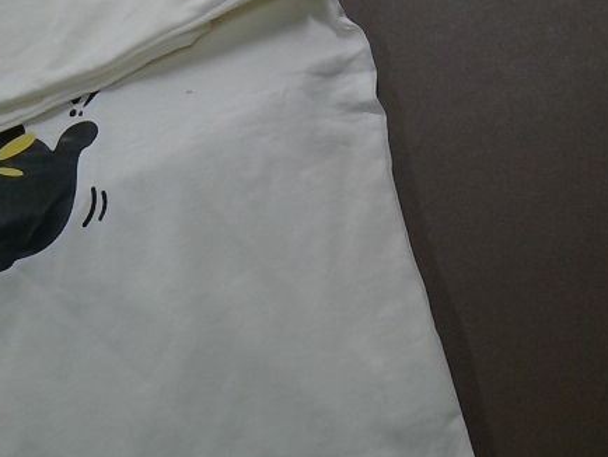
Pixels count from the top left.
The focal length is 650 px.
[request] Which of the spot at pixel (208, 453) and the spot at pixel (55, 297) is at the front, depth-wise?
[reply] the spot at pixel (208, 453)
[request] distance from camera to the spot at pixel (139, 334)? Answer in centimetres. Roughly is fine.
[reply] 32 centimeters
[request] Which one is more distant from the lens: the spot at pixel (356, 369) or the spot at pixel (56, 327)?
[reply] the spot at pixel (56, 327)
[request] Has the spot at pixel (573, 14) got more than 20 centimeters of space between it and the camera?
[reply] yes
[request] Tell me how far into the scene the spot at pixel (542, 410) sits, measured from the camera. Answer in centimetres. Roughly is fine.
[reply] 26 centimeters
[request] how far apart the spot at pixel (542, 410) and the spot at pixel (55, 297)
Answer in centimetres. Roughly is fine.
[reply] 25 centimeters
